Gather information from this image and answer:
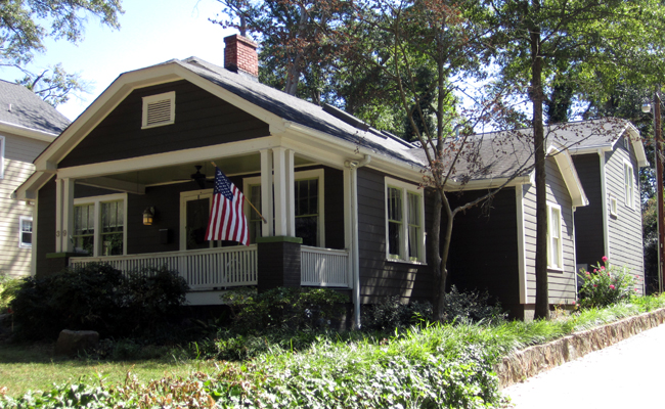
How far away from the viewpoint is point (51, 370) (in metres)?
7.78

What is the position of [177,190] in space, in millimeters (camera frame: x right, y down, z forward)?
(-3611, -322, 14758)

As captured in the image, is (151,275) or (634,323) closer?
(151,275)

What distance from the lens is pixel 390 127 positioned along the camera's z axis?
2991cm

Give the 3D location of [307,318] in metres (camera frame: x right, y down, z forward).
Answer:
(-0.39, 1.76, 9.79)

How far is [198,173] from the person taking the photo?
13516mm

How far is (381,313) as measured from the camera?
470 inches

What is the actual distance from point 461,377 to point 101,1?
21739 mm

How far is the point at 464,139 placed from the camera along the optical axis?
10.2m

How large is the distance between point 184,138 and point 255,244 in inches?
96.4

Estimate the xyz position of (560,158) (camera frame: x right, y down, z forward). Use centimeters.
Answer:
(610, -122, 1697)

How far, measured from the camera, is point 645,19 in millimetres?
11984

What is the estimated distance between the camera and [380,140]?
16047mm

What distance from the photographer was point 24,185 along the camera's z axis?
51.7 feet

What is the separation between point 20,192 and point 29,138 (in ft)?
22.1

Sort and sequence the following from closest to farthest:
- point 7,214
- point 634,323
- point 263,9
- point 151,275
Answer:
point 151,275, point 634,323, point 7,214, point 263,9

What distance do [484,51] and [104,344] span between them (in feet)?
27.0

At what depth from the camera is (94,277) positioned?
10.7 metres

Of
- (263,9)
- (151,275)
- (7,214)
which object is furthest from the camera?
(263,9)

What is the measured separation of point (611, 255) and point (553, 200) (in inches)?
188

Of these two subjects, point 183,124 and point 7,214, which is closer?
point 183,124

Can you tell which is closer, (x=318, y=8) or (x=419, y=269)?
(x=318, y=8)

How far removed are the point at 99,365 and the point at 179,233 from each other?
6.54 m
